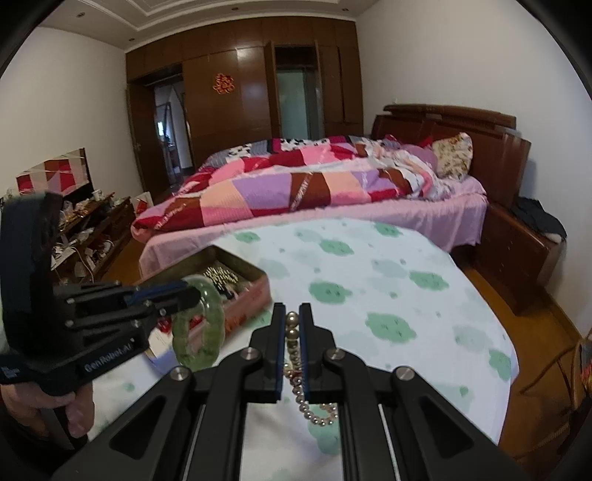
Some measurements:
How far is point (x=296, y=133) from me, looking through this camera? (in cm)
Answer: Roughly 368.4 centimetres
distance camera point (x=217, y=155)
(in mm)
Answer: Roughly 1843 millimetres
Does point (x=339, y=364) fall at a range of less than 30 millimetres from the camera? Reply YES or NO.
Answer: NO
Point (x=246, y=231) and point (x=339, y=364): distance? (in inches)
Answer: Roughly 18.1 inches
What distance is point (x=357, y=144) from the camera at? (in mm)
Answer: Roughly 1379 millimetres
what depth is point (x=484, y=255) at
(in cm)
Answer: Roughly 103.4 centimetres
